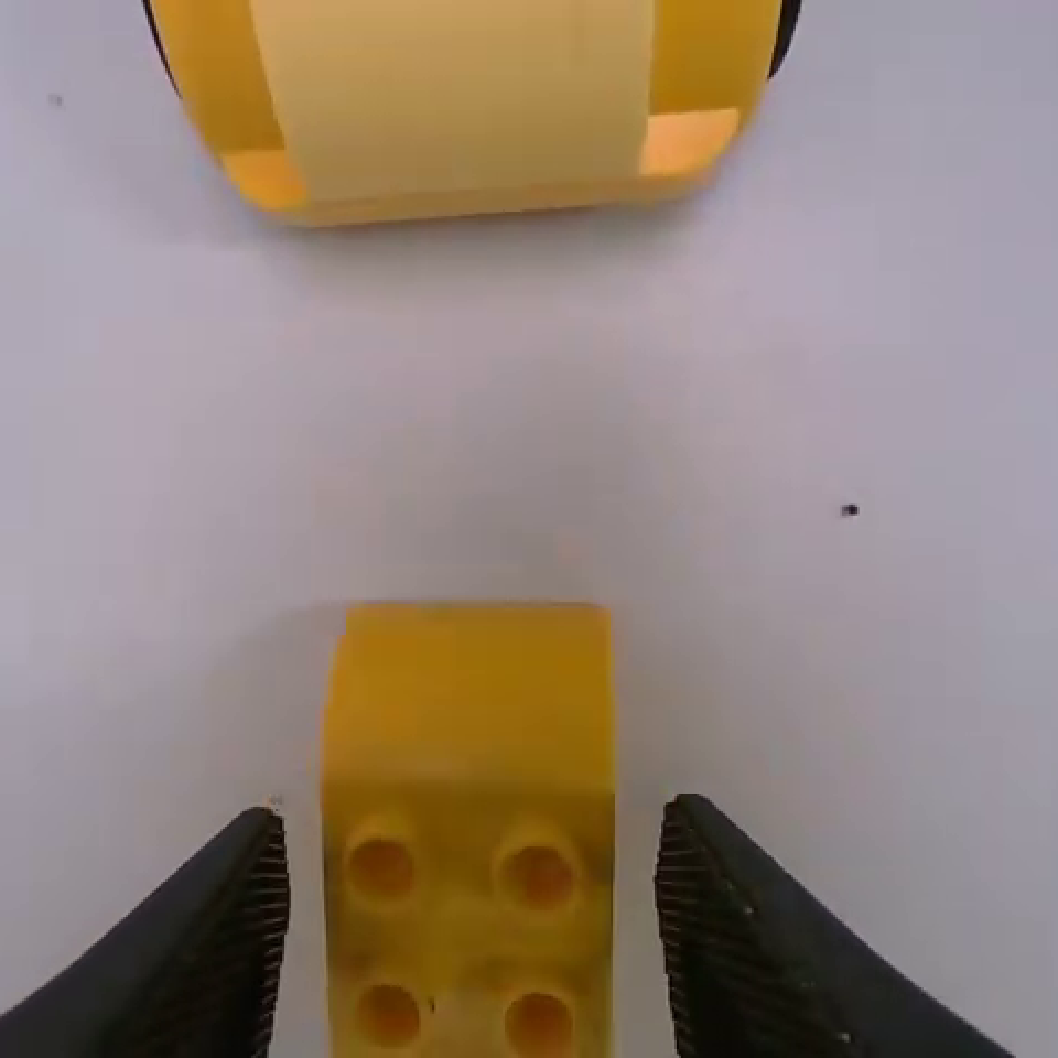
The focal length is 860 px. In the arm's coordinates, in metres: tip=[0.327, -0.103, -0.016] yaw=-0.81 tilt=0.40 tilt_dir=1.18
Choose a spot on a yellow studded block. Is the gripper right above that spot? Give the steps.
Yellow studded block: at (470, 728)
Where the gripper would land: (475, 849)
Error right in the image ≈ 0.000 m
Error up in the image ≈ 0.015 m
Image right, in the arm's axes = (cos(yaw), sin(yaw)) = (cos(-0.81), sin(-0.81)) = (0.689, -0.724)
Image up, in the arm's axes = (-sin(yaw), cos(yaw)) = (0.724, 0.689)
Move = error right × image right + error up × image up = 0.000 × (0.689, -0.724) + 0.015 × (0.724, 0.689) = (0.011, 0.010) m
Target = tip + move = (0.327, -0.103) + (0.011, 0.010) = (0.338, -0.093) m
Distance to move = √(0.011² + 0.010²) = 0.015 m
Lined up (within 0.02 m)? 0.015 < 0.02, so yes
